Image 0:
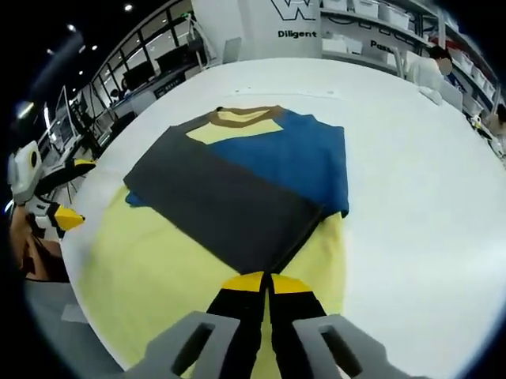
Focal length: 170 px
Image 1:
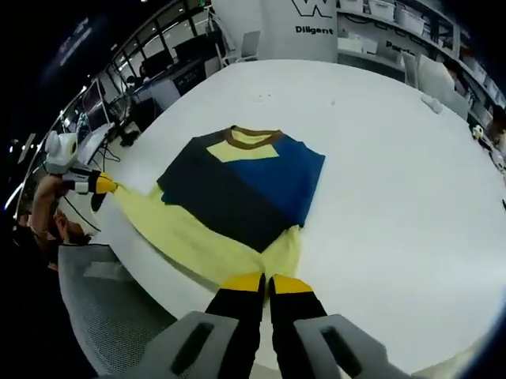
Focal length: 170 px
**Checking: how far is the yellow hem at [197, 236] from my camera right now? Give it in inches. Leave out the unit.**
9.1

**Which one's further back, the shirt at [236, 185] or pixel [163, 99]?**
pixel [163, 99]

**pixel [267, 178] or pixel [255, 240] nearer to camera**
pixel [255, 240]

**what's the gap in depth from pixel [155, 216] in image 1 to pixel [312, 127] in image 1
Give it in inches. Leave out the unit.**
3.6

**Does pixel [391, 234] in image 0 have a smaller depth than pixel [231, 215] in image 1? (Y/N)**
Y

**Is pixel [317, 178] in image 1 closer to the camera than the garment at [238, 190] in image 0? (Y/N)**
N

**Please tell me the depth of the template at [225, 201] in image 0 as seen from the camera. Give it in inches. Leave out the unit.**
6.5

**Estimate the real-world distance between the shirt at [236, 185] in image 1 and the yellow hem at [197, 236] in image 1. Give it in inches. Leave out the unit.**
4.5

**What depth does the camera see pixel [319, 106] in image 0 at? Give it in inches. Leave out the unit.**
10.4

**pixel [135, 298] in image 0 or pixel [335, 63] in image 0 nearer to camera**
pixel [135, 298] in image 0

